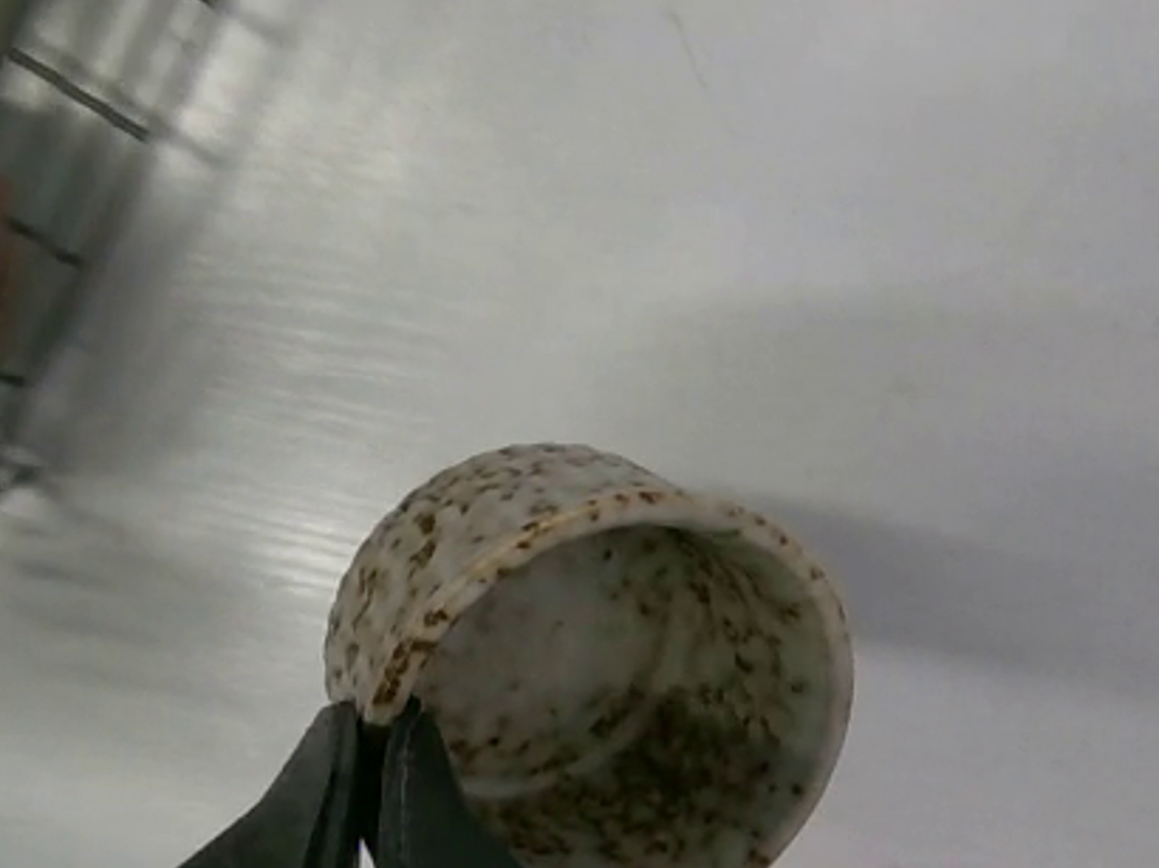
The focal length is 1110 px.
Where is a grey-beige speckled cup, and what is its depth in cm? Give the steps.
Position in the image: (617, 643)
Opposite edges: (417, 490), (798, 827)
Apparent size = sqrt((798 - 417)^2 + (827 - 490)^2) = 509 px
Actual size ≈ 7.6 cm
Distance = focal length * actual size / apparent size = 1110 * 7.6 / 509 = 16.6 cm
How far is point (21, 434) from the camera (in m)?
0.261
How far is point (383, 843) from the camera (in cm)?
9.7
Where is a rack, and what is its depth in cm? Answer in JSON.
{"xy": [72, 77], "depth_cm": 23.7}
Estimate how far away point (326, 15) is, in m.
0.227
